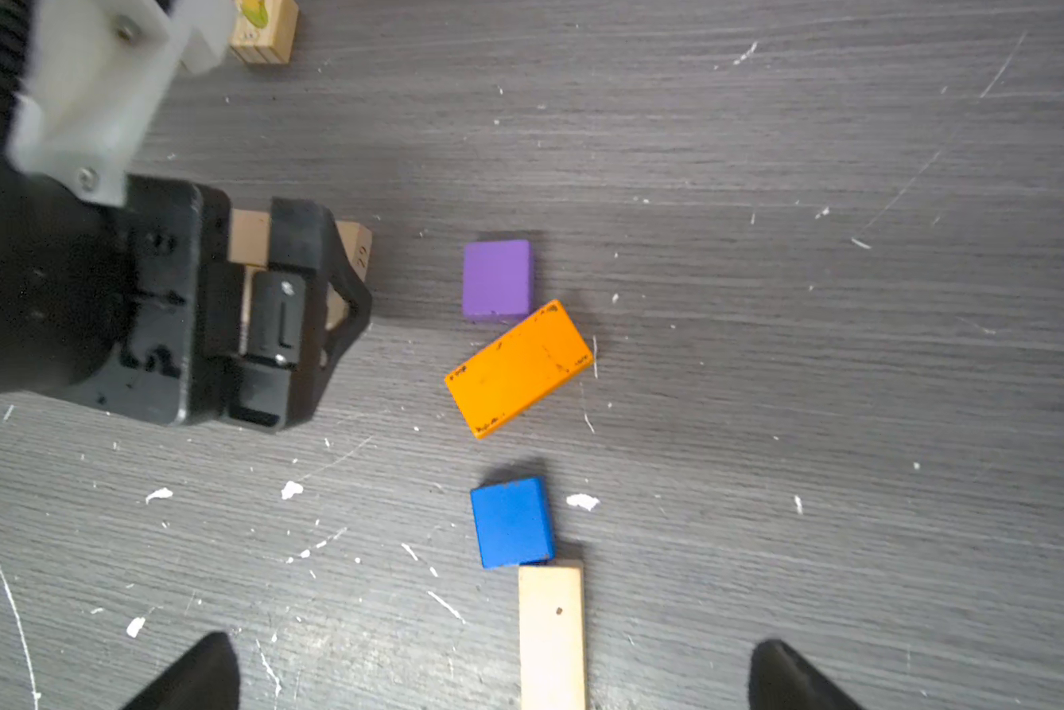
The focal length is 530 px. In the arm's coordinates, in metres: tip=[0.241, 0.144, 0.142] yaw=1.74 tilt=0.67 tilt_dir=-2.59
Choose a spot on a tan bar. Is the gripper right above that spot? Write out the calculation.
Tan bar: pixel (555, 680)
Where the gripper would land: (580, 538)
Gap right in the image ≈ -0.009 m
Gap up in the image ≈ -0.048 m
Image right, in the arm's axes = (cos(yaw), sin(yaw)) = (cos(1.74), sin(1.74)) = (-0.168, 0.986)
Image up, in the arm's axes = (-sin(yaw), cos(yaw)) = (-0.986, -0.168)
Move = gap right × image right + gap up × image up = -0.009 × (-0.168, 0.986) + (-0.048) × (-0.986, -0.168) = (0.049, -0.001) m
Goal = tip + move = (0.241, 0.144) + (0.049, -0.001) = (0.290, 0.143) m
Length of the move = √(0.049² + (-0.001)²) = 0.049 m
Lined up (within 0.02 m)? 0.049 ≥ 0.02, so no
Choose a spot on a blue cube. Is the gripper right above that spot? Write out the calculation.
Blue cube: pixel (510, 523)
Where the gripper would land: (580, 538)
Gap right in the image ≈ -0.026 m
Gap up in the image ≈ 0.007 m
Image right, in the arm's axes = (cos(yaw), sin(yaw)) = (cos(1.74), sin(1.74)) = (-0.168, 0.986)
Image up, in the arm's axes = (-sin(yaw), cos(yaw)) = (-0.986, -0.168)
Move = gap right × image right + gap up × image up = -0.026 × (-0.168, 0.986) + 0.007 × (-0.986, -0.168) = (-0.003, -0.027) m
Goal = tip + move = (0.241, 0.144) + (-0.003, -0.027) = (0.238, 0.117) m
Length of the move = √((-0.003)² + (-0.027)²) = 0.027 m
Lined up (within 0.02 m)? 0.027 ≥ 0.02, so no
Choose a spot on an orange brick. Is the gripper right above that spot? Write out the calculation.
Orange brick: pixel (520, 367)
Where the gripper would land: (580, 538)
Gap right in the image ≈ -0.021 m
Gap up in the image ≈ 0.066 m
Image right, in the arm's axes = (cos(yaw), sin(yaw)) = (cos(1.74), sin(1.74)) = (-0.168, 0.986)
Image up, in the arm's axes = (-sin(yaw), cos(yaw)) = (-0.986, -0.168)
Move = gap right × image right + gap up × image up = -0.021 × (-0.168, 0.986) + 0.066 × (-0.986, -0.168) = (-0.062, -0.032) m
Goal = tip + move = (0.241, 0.144) + (-0.062, -0.032) = (0.179, 0.112) m
Length of the move = √((-0.062)² + (-0.032)²) = 0.070 m
Lined up (within 0.02 m)? 0.070 ≥ 0.02, so no
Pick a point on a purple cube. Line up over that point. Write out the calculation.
Purple cube: pixel (497, 279)
Where the gripper would land: (580, 538)
Gap right in the image ≈ -0.030 m
Gap up in the image ≈ 0.101 m
Image right, in the arm's axes = (cos(yaw), sin(yaw)) = (cos(1.74), sin(1.74)) = (-0.168, 0.986)
Image up, in the arm's axes = (-sin(yaw), cos(yaw)) = (-0.986, -0.168)
Move = gap right × image right + gap up × image up = -0.030 × (-0.168, 0.986) + 0.101 × (-0.986, -0.168) = (-0.095, -0.047) m
Goal = tip + move = (0.241, 0.144) + (-0.095, -0.047) = (0.146, 0.097) m
Length of the move = √((-0.095)² + (-0.047)²) = 0.106 m
Lined up before the move (within 0.02 m)? 0.106 ≥ 0.02, so no
